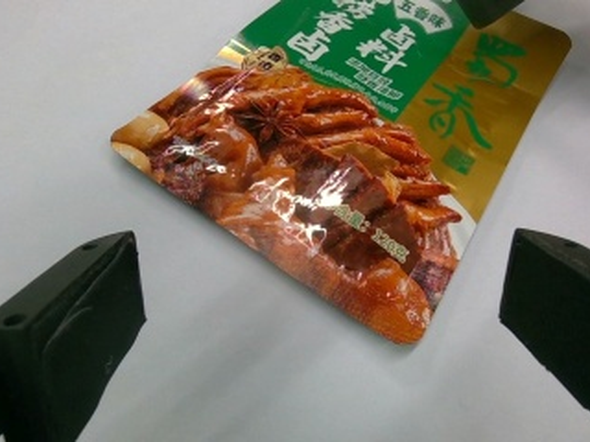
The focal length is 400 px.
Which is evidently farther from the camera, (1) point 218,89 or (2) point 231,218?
(1) point 218,89

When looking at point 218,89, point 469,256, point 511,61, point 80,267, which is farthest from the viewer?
point 511,61

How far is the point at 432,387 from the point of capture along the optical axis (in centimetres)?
15.4

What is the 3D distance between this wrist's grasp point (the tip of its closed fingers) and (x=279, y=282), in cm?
5.7

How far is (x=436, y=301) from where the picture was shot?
0.545 ft

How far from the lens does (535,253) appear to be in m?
0.09

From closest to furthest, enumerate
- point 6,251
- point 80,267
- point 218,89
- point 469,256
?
point 80,267, point 6,251, point 469,256, point 218,89

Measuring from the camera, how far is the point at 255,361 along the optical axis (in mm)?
150

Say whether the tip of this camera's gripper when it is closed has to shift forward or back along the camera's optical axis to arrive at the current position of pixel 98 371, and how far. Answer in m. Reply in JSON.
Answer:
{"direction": "back", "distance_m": 0.041}

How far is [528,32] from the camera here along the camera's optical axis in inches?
9.89

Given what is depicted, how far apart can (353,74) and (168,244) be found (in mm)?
132

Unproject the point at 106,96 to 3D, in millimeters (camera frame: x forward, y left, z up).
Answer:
(202, 97, 64)

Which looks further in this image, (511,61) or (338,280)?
(511,61)

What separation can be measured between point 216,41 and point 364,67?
86mm

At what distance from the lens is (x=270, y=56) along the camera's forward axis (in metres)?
0.22

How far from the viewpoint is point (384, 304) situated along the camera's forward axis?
16.1 cm

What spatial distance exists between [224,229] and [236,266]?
0.71 inches

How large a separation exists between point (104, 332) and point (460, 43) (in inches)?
9.88

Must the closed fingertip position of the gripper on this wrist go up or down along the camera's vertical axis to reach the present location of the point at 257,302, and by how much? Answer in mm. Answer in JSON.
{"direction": "down", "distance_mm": 25}

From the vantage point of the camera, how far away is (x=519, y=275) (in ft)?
0.30

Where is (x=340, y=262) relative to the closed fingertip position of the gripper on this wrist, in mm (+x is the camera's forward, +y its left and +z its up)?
(53, -13, -10)

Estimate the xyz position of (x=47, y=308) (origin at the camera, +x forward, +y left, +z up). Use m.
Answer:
(0.061, 0.039, -0.014)

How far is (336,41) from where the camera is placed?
23.0 centimetres

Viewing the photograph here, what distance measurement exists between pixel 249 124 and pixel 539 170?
0.15m

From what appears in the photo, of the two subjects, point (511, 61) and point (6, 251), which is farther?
point (511, 61)

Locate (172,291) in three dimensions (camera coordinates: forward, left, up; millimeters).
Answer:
(159, 49, -28)

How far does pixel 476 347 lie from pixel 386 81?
13.9cm
